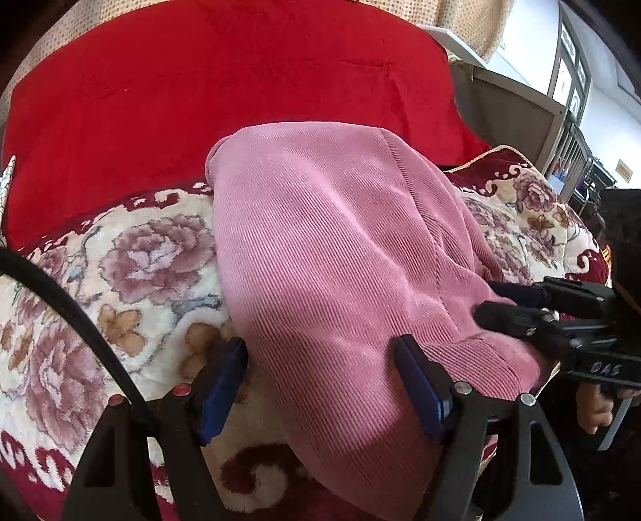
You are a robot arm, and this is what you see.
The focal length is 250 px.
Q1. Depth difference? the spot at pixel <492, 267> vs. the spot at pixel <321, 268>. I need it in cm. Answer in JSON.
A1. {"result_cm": 6.3}

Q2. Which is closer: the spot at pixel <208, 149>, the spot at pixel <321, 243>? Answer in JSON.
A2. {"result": "spot at pixel <321, 243>"}

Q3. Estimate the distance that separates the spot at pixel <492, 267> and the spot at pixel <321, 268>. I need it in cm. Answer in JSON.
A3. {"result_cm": 16.9}

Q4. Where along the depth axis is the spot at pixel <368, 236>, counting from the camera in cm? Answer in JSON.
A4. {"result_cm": 14.1}

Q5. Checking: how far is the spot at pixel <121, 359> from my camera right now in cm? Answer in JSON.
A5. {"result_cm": 12.7}

